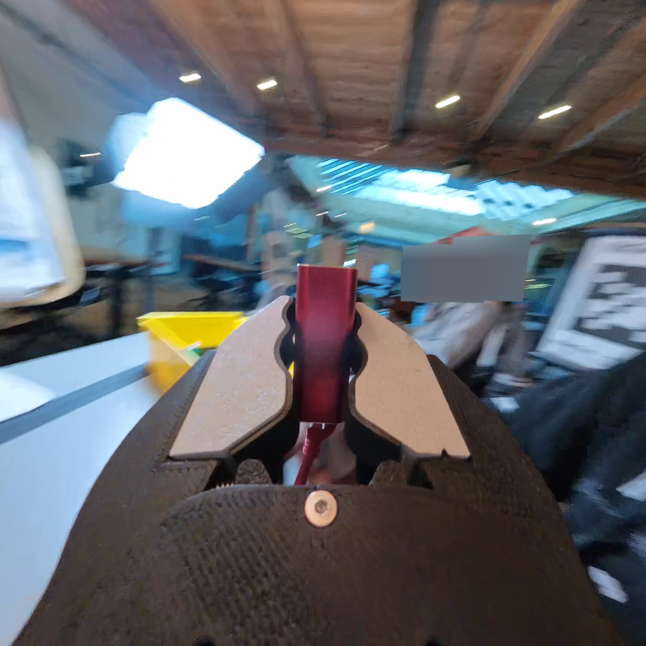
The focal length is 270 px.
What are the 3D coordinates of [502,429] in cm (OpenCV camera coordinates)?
(4.5, 2.7, 6.8)

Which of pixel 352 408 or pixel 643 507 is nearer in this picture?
pixel 352 408

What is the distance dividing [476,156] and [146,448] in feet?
18.420

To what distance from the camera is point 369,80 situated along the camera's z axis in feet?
11.931

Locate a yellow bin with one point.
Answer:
[181, 335]

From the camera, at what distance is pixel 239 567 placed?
0.140ft

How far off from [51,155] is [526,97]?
20.377 ft

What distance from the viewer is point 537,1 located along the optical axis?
2.292m

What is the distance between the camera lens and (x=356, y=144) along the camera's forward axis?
4845mm

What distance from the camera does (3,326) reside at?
1.912 metres

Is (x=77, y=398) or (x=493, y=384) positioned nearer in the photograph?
(x=77, y=398)

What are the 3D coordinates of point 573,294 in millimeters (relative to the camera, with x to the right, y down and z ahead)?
(553, -62, 598)

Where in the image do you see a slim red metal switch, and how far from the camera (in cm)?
(325, 342), 11.6 cm

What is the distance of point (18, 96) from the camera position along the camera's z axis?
3261 millimetres

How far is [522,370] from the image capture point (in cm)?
86.5

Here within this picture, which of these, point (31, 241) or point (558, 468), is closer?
point (558, 468)

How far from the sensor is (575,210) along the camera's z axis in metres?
4.935

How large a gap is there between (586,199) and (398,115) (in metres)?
3.635

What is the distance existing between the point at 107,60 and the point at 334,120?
339.8 centimetres

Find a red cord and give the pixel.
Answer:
(307, 458)

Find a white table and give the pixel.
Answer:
(52,419)
